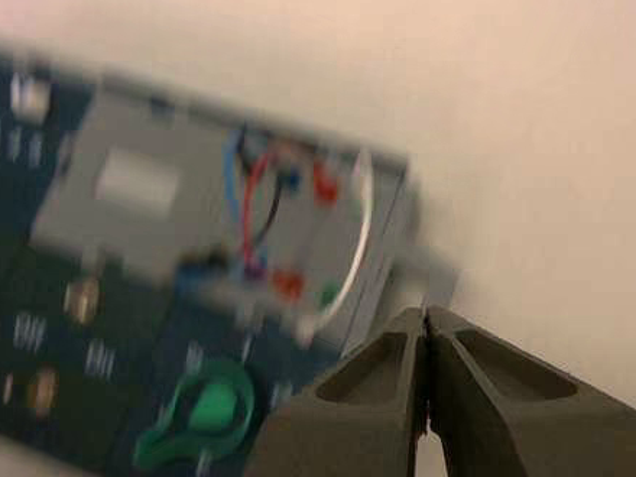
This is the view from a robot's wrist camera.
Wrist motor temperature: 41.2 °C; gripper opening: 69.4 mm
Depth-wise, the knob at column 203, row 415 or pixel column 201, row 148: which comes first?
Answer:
the knob at column 203, row 415
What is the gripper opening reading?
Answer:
69.4 mm
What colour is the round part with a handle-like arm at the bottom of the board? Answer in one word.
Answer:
Green
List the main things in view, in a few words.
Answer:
Gripper fingers, board, grey panel, coloured cables, green round part
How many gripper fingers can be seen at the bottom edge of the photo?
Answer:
There are two gripper fingers.
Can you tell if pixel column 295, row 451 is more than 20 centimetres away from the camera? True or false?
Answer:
false
